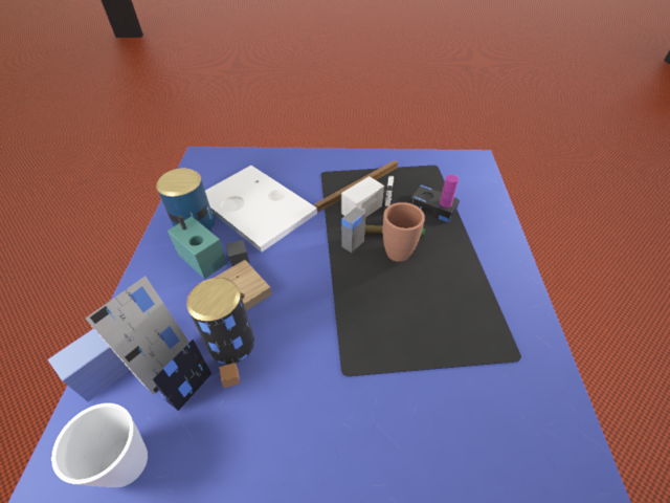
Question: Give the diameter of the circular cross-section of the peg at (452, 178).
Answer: 2.3 cm

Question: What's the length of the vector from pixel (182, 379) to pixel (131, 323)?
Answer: 9.5 cm

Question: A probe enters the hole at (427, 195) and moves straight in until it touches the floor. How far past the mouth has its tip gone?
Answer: 0.3 cm

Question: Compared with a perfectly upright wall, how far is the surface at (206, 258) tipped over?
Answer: 0 deg

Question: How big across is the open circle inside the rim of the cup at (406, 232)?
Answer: 5.6 cm

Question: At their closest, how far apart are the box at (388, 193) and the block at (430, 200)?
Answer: 3.8 cm

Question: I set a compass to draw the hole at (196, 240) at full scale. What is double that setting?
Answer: 2.4 cm

